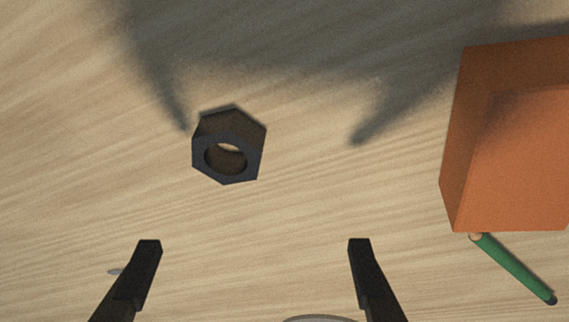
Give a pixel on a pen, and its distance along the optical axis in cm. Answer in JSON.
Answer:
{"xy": [512, 266], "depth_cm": 21.2}

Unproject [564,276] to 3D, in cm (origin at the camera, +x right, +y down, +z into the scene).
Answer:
(18.8, 7.7, 22.8)

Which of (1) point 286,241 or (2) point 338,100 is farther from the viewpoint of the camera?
(1) point 286,241

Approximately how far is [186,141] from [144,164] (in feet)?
0.11

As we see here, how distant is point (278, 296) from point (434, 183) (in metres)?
0.18

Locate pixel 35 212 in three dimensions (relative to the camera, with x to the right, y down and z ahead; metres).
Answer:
(-0.175, 0.036, 0.239)

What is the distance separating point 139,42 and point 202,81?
0.094 feet

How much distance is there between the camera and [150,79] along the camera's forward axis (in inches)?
5.98

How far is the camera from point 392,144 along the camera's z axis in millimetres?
164

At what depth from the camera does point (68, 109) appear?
0.555ft

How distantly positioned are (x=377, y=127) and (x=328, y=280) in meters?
0.15

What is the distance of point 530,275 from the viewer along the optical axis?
221 mm

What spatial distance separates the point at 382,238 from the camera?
0.22 meters

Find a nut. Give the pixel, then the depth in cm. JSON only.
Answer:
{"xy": [223, 159], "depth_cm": 17.2}

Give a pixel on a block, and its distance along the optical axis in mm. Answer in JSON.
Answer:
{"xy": [509, 138], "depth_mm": 115}

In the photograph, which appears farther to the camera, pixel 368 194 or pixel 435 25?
pixel 368 194

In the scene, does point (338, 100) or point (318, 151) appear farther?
point (318, 151)

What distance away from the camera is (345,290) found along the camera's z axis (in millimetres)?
274

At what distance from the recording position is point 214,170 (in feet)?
0.54

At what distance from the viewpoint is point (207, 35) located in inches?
5.30
